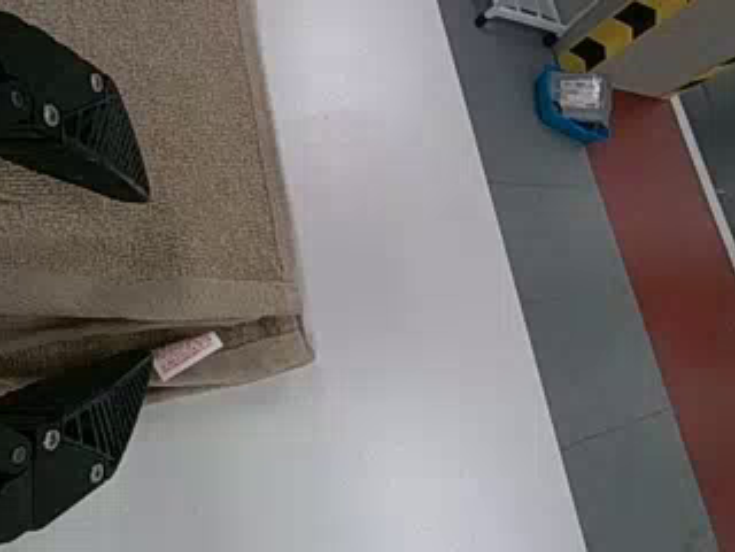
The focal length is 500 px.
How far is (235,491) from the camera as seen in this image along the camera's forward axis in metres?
0.216

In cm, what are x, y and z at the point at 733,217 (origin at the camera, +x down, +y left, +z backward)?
(-28.7, -178.0, -256.1)

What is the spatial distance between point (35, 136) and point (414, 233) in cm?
21.7

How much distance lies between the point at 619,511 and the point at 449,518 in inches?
60.86

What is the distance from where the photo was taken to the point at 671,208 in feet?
7.407

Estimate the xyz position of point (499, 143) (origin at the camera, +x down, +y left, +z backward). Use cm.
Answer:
(-45.1, -44.5, -173.4)

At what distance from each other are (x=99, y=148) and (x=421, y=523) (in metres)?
0.227

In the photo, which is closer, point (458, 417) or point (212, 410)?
point (212, 410)

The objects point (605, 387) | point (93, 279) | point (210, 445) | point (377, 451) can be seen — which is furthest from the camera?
point (605, 387)

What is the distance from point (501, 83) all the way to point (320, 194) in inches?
69.51

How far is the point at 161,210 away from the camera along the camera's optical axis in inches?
8.35

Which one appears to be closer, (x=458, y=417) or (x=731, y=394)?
(x=458, y=417)

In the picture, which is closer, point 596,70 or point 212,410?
point 212,410

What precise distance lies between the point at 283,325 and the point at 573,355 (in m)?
1.568

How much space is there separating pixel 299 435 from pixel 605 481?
62.15 inches

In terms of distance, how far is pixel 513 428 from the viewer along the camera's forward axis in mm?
306

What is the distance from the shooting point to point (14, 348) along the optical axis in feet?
0.561

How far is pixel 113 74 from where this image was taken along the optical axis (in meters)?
0.222

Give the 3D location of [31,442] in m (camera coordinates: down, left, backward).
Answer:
(0.042, 0.086, -0.120)

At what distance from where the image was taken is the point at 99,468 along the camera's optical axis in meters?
0.144

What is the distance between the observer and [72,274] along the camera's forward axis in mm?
182

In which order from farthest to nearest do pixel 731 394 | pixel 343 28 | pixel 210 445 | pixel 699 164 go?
1. pixel 699 164
2. pixel 731 394
3. pixel 343 28
4. pixel 210 445

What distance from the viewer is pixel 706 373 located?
2004 millimetres
